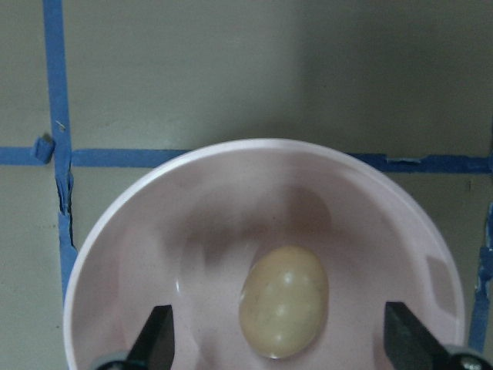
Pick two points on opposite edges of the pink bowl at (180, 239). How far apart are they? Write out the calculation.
Physical size: about 13.4 cm
Opposite edges: (79, 254), (450, 254)
Apparent size = 450 - 79 = 371 px
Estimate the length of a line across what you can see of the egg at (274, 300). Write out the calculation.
Physical size: about 4.4 cm
Opposite edges: (239, 299), (328, 304)
Apparent size = sqrt((328 - 239)^2 + (304 - 299)^2) = 89 px
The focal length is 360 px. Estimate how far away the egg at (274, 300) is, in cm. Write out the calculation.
Depth = focal length * physical size / apparent size = 360 * 4.4 / 89 = 17.8 cm
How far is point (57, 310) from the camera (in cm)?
20.6
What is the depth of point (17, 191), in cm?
19.4
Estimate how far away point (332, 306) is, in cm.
19.1
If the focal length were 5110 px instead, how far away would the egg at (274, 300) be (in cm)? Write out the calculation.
Depth = focal length * physical size / apparent size = 5110 * 4.4 / 89 = 252.6 cm
